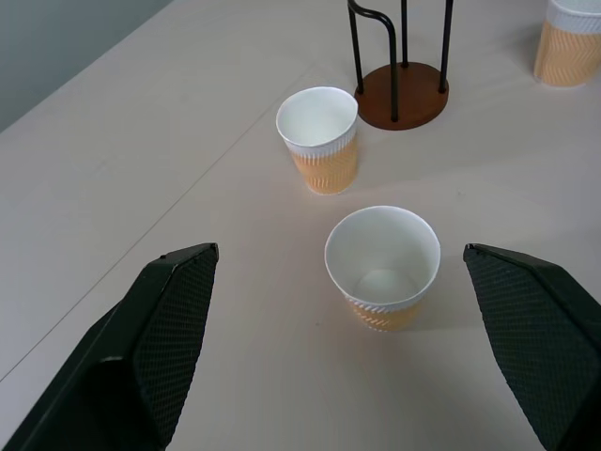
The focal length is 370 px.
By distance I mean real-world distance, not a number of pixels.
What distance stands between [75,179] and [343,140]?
1.266 ft

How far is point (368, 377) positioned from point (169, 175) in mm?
325

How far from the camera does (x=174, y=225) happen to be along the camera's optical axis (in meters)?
0.409

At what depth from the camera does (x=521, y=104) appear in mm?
379

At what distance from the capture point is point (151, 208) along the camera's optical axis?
0.432 meters

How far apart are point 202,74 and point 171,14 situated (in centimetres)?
23.5

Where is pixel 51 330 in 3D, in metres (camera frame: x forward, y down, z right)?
(0.377, 0.106, -0.257)

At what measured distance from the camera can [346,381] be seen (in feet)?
0.938

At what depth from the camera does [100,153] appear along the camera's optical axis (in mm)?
512

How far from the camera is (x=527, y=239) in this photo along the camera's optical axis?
30.6 cm

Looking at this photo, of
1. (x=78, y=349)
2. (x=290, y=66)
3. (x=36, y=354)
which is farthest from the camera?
(x=290, y=66)

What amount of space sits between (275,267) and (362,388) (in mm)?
132

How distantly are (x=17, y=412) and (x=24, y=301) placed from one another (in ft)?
0.397

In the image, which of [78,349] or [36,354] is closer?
[78,349]

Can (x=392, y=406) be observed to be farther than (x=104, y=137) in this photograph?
No

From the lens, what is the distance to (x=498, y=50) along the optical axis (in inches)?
16.71

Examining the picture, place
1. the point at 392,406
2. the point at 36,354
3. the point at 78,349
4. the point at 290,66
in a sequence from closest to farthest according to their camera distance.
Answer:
the point at 78,349, the point at 392,406, the point at 36,354, the point at 290,66

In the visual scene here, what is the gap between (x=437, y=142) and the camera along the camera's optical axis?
38.1cm

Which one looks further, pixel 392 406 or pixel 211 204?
pixel 211 204

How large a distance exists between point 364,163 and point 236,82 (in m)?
0.244

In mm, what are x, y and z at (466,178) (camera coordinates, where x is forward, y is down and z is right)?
(351, -47, 157)

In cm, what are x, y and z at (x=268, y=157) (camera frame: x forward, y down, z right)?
(42.8, -8.1, -3.8)

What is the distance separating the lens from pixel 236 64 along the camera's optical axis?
53.9 centimetres
